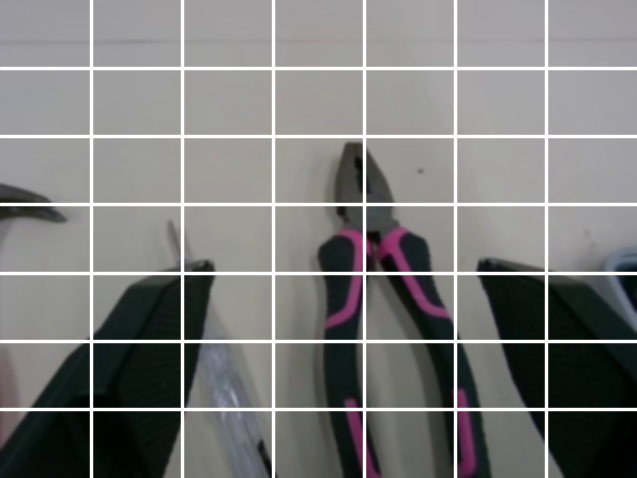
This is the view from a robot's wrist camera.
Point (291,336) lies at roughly 0.165 m from the camera.
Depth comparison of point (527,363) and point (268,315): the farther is point (268,315).
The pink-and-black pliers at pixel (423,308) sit 0.160 m from the camera.
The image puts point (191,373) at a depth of 0.085 m.
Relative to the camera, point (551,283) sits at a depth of 0.075 m.
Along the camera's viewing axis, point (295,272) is 0.182 m out.
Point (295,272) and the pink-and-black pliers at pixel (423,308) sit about 0.059 m from each other.
